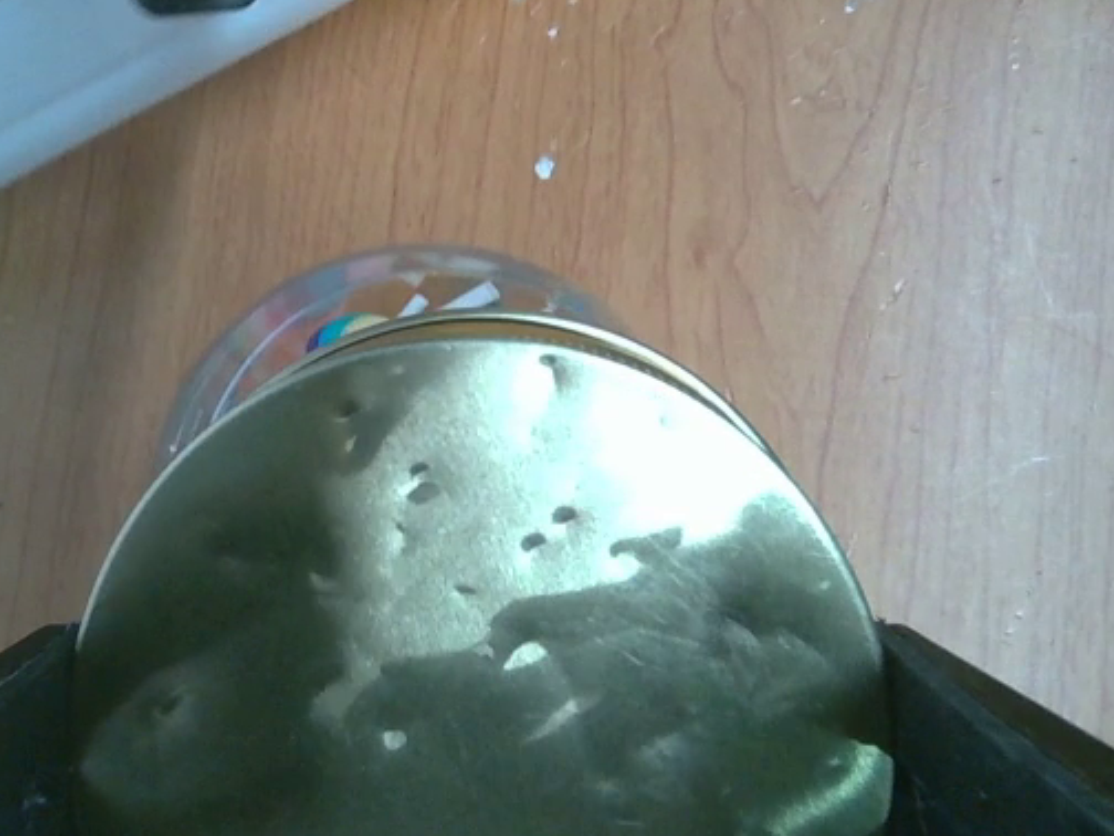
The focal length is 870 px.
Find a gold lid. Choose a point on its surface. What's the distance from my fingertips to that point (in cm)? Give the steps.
Where the fingertips would meet: at (475, 681), depth ≈ 9.5 cm
Gold lid: at (474, 618), depth ≈ 8.3 cm
Ahead = object depth − fingertip depth = 8.3 − 9.5 = -1.2 cm
Right of the fingertips ≈ 0.0 cm
Down from the fingertips ≈ -1.1 cm
Total distance = √(ahead² + right² + down²) = √((-1.2)² + 0.0² + (-1.1)²) = 1.6 cm
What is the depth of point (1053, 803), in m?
0.062
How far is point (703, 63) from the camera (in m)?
0.184
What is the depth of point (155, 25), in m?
0.166
